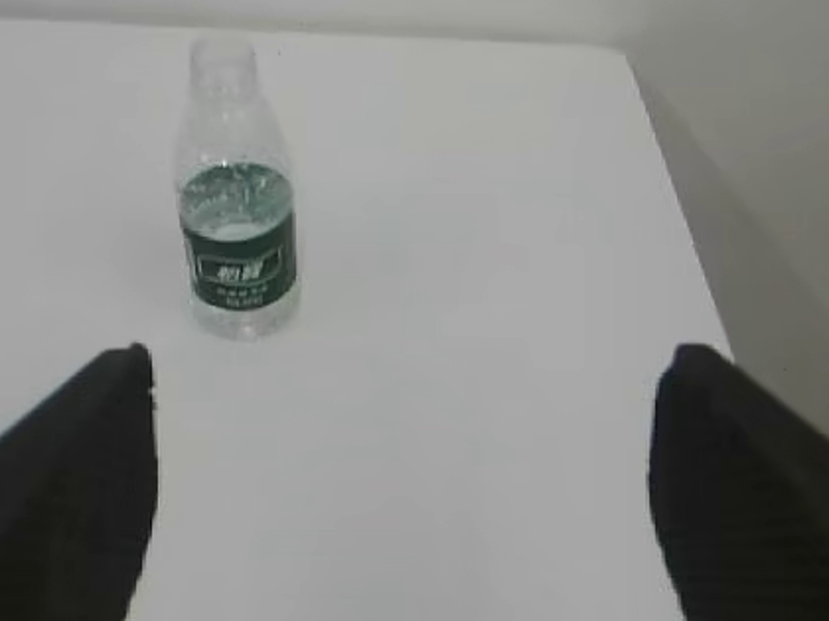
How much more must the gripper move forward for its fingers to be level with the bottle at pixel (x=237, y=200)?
32.4 cm
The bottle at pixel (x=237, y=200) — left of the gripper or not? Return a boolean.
true
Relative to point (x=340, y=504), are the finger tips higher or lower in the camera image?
higher
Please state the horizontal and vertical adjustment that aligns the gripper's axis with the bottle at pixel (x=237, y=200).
7.3 cm to the left, 13.1 cm down
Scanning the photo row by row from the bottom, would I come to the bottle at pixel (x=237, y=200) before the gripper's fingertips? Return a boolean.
false
